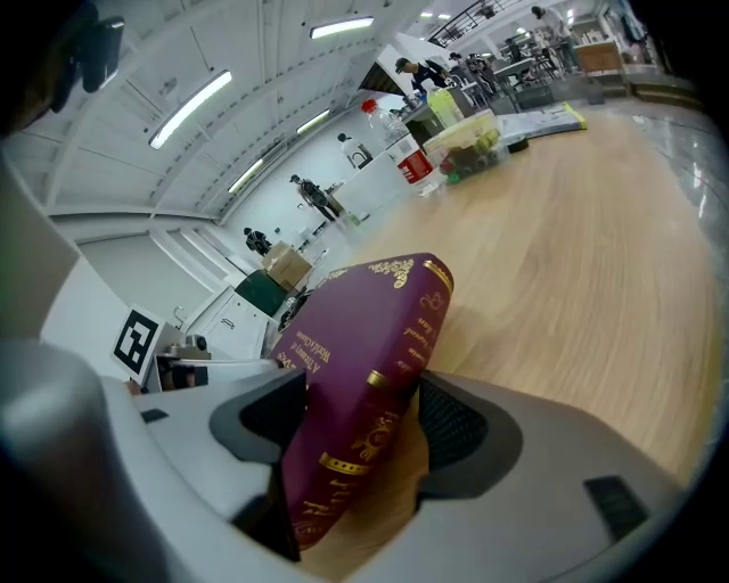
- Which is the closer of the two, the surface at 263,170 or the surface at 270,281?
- The surface at 270,281.
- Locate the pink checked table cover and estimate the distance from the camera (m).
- Not in view.
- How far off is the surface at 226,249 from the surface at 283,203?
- ~2.26 m.
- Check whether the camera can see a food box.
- Yes.
